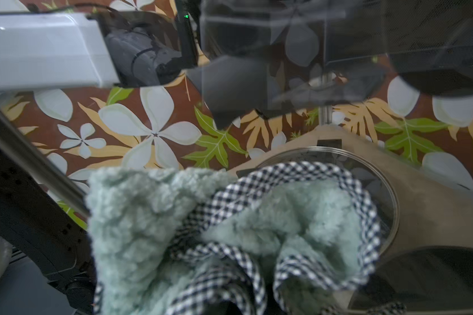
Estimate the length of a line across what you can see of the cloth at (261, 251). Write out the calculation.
Real size ≈ 9.1 cm
Edge pixels: (94, 257), (378, 248)
Size in the image = √((378 − 94)² + (257 − 248)²) = 284 px
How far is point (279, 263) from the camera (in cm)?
6.9
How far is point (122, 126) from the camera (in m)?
0.530
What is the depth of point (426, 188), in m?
0.430
